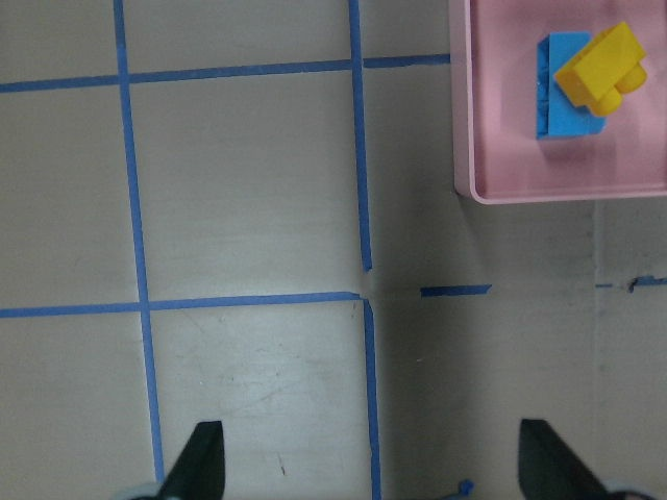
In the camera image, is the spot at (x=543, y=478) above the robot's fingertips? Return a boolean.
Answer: false
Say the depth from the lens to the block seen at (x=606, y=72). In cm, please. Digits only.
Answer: 41.7
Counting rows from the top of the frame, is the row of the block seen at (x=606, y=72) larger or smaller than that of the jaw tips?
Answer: smaller
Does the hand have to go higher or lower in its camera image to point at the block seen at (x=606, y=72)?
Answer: up
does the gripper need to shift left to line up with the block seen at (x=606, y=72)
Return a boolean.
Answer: false
